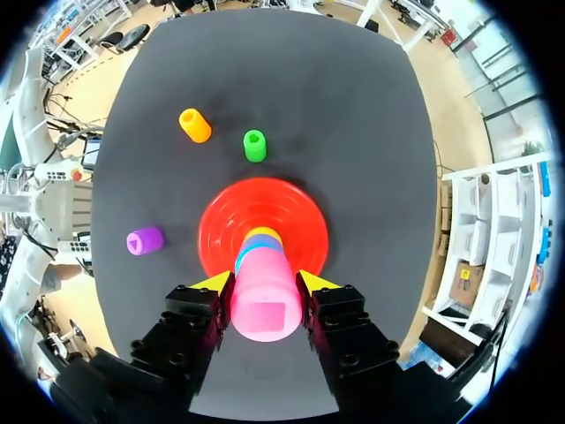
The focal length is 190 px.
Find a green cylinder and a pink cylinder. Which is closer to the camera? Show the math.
Green cylinder: at (253, 139), depth ≈ 20.4 cm
Pink cylinder: at (266, 298), depth ≈ 7.4 cm
Compare the depths: 7.4 < 20.4
Closer: pink cylinder
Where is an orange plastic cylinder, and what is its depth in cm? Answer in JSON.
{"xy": [192, 123], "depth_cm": 19.7}
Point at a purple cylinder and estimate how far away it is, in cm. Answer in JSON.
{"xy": [146, 240], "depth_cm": 20.4}
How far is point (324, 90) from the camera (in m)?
0.255
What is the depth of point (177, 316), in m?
0.060
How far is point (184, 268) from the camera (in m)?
0.246
